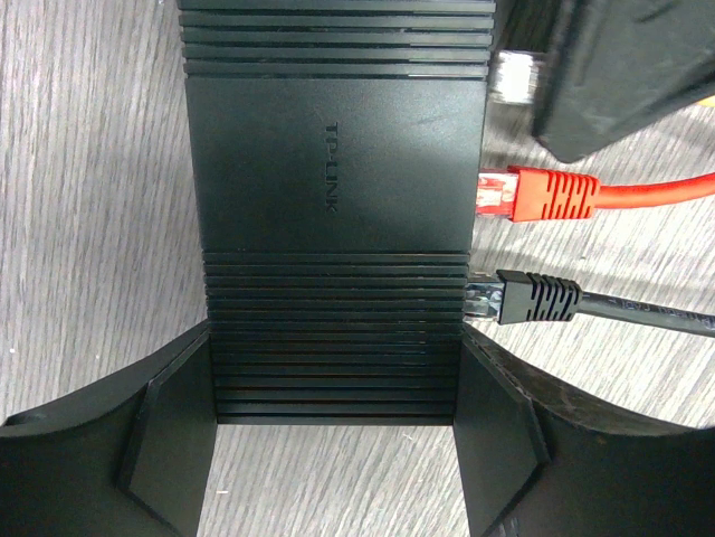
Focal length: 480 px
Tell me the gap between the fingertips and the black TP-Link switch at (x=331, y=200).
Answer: Approximately 5.2 cm.
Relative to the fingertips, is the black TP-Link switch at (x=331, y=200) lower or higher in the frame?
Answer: Higher.
